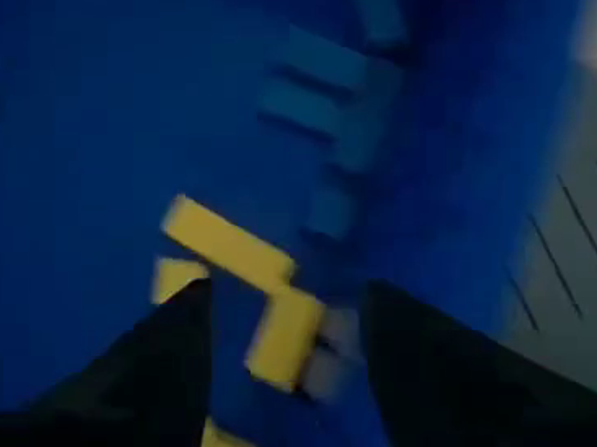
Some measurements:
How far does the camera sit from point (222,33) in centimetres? approx. 39.0 cm
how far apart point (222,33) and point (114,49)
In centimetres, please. approx. 8.2 cm
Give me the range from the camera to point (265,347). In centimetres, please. approx. 33.3 cm
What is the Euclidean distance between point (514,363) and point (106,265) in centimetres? approx. 33.1 cm
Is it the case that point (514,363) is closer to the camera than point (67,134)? yep
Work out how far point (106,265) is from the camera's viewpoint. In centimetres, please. approx. 36.0 cm
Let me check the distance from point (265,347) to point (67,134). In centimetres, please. approx. 21.0 cm
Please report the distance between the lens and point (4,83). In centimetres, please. approx. 36.7 cm
